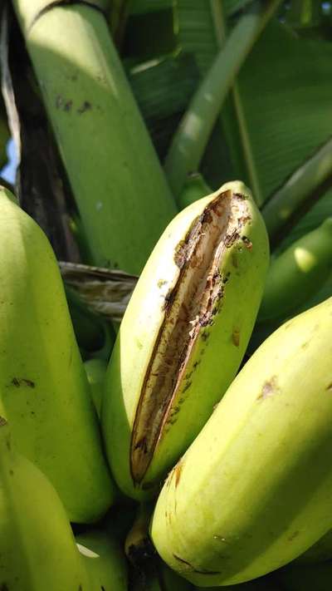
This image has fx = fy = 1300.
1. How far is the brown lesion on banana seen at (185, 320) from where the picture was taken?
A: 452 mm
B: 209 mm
A
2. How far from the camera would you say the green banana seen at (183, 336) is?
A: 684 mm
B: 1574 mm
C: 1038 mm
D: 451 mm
D
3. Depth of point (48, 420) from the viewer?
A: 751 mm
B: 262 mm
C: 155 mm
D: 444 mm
D
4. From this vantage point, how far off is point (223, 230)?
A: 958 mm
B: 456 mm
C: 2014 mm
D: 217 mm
B
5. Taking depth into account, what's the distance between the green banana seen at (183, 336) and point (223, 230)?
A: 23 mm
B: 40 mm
B
